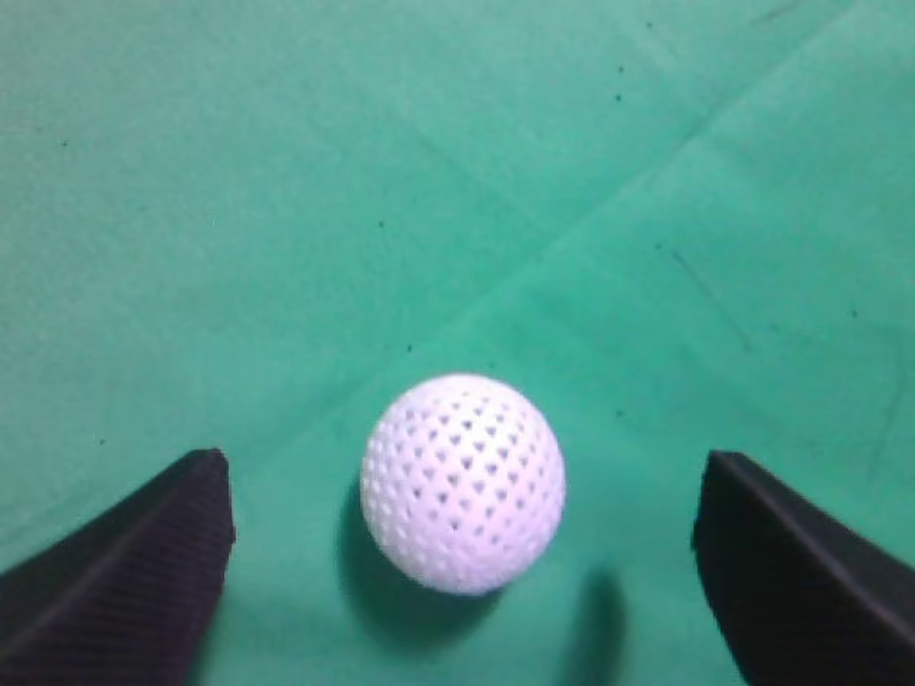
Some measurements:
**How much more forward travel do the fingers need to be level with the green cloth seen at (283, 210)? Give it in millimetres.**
About 57 mm

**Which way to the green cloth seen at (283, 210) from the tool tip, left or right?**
Left

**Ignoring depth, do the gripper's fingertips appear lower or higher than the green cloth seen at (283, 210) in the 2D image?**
Lower

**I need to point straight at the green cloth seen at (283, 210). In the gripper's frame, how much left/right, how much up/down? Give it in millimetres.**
42 mm to the left, 38 mm up

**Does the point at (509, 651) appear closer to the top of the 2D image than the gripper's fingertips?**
No

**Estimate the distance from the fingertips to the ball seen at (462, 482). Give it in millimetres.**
About 5 mm

